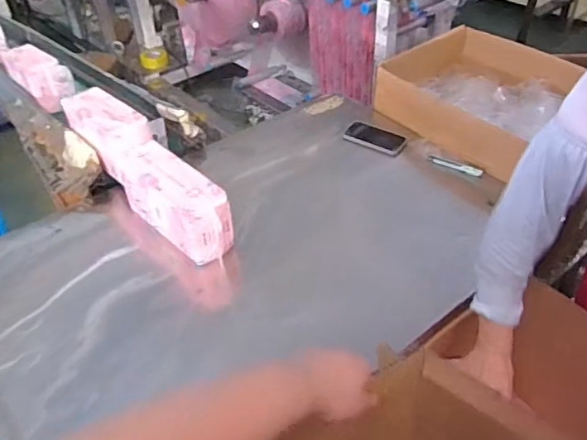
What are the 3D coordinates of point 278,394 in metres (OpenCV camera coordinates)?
(-0.012, 0.146, 0.459)

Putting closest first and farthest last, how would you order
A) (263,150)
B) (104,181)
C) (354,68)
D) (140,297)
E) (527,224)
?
(527,224)
(140,297)
(104,181)
(263,150)
(354,68)

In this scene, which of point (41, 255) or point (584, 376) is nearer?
point (584, 376)

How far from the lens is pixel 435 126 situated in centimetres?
131.4

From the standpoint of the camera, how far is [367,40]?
2.114 m

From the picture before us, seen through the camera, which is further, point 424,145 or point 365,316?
point 424,145

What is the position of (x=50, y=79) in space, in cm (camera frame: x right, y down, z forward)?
(-65.8, -38.3, 153.7)

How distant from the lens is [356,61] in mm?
2253

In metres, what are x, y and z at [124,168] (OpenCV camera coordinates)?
(-0.343, -0.106, 1.142)

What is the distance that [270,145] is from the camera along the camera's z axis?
1.412 m

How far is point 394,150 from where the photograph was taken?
132.1cm

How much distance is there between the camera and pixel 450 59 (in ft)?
5.370

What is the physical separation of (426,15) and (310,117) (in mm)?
905

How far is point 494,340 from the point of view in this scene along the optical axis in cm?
86.3

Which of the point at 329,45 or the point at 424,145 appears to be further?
the point at 329,45

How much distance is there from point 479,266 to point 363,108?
770 mm

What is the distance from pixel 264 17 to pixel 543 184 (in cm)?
215.8

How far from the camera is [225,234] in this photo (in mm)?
1032

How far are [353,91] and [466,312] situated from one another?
5.245 feet

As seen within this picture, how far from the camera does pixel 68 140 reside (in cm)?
127.9

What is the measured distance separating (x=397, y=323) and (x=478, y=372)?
243 millimetres

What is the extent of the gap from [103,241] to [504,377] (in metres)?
0.829

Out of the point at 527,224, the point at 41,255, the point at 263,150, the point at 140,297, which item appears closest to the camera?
the point at 527,224
